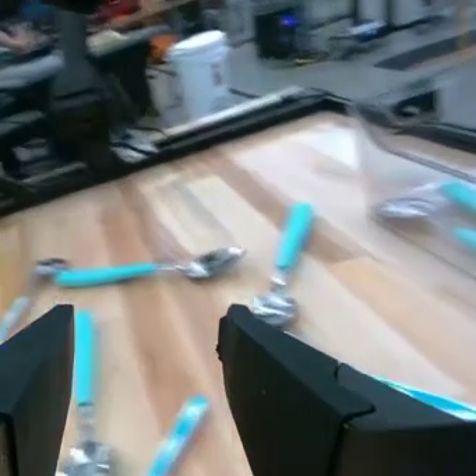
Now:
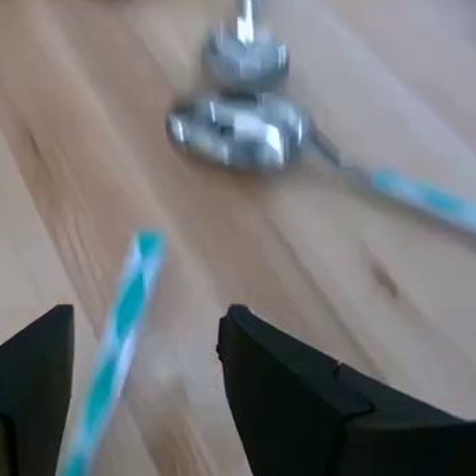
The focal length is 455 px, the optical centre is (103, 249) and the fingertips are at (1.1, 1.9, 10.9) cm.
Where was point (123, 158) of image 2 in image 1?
[193, 360]
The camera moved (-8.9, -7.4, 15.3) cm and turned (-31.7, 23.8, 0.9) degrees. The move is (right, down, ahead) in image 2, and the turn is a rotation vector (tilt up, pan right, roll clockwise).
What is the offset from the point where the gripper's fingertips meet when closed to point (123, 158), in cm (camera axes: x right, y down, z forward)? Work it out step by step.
Same point in image 1: (193, 360)
Lens distortion: small
Without the rotation = (193, 360) rotated by (31.7, -23.8, -0.9) degrees = (-4, 97)
Parallax in x = -4 − 123 = -127 px
Pixels from centre = -4 − 103 = -107 px
Depth = (focal length × move right − pixels from centre × move ahead) ÷ parallax = (455 × (-8.9) − (-107) × 15.3) ÷ (-127) = (-4049.5 − (-1637.1)) ÷ (-127) = -2412.4 ÷ (-127) = 19.0 cm
Right of the camera = (x − centre x) × depth ÷ focal length = (123 − 103) × 19.0 ÷ 455 = 0.8 cm
Down from the camera = (y − centre y) × depth ÷ focal length = (158 − 249) × 19.0 ÷ 455 = -3.8 cm
Offset = (right, down, depth) − fingertips = (0.8, -3.8, 19.0) − (1.1, 1.9, 10.9) = (-0.3, -5.7, 8.1) cm
Would the fingertips close on that exact spot? no
